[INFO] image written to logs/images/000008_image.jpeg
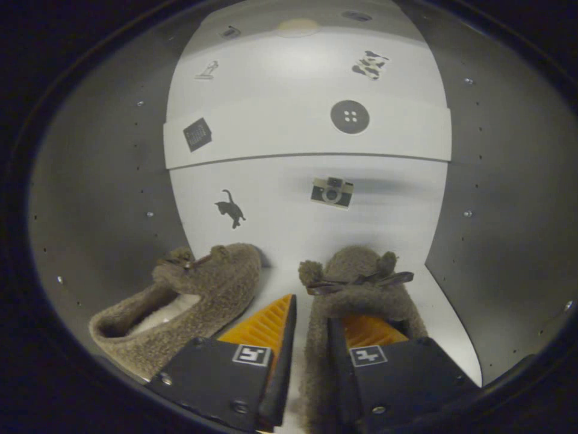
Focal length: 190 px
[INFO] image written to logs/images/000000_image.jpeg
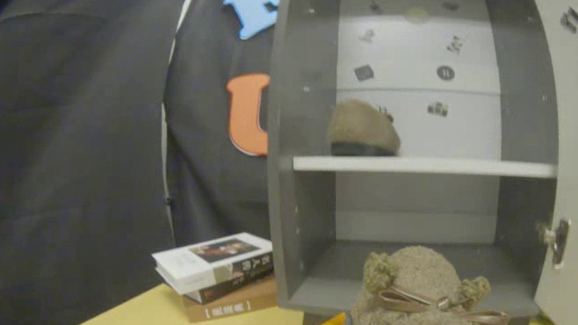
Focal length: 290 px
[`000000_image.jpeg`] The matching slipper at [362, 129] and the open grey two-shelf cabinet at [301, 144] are 9.6cm apart.
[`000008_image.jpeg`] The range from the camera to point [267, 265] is 25.0cm.
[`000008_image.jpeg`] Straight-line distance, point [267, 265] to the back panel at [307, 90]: 24.2cm.
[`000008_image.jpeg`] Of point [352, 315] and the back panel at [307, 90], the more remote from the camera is the back panel at [307, 90].
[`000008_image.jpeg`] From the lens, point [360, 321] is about 9.4cm away.
